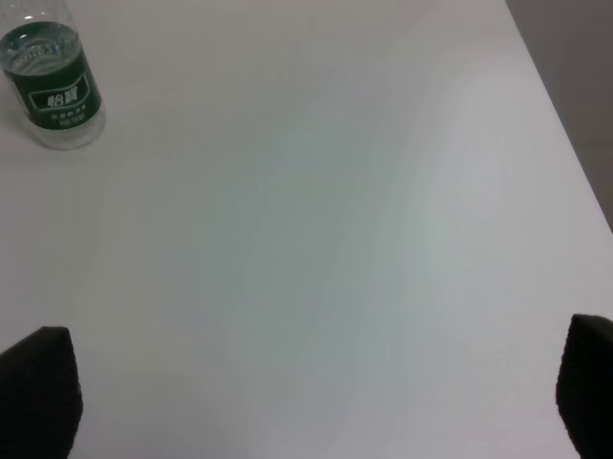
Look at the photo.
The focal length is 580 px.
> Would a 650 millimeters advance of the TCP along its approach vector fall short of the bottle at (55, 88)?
no
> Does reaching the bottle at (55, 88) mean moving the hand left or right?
Looks like left.
